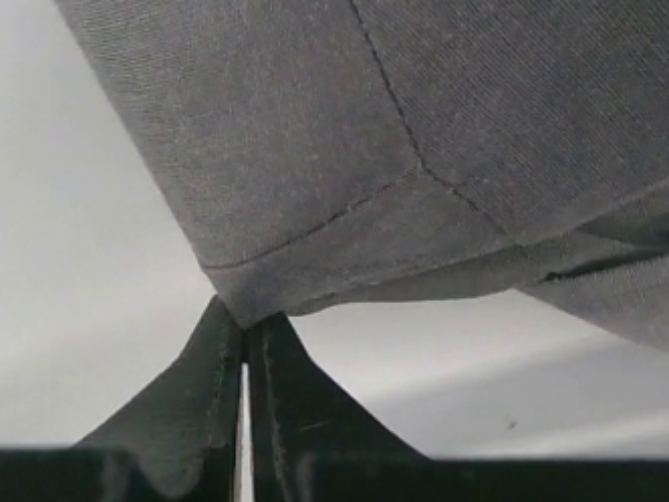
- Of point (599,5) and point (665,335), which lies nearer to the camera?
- point (599,5)
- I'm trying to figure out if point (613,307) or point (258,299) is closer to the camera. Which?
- point (258,299)
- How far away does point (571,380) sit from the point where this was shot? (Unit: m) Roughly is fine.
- about 0.19 m
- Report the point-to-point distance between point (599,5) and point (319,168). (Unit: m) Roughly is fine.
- about 0.05 m
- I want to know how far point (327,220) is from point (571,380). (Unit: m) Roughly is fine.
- about 0.08 m
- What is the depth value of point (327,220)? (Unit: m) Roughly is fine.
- about 0.14 m
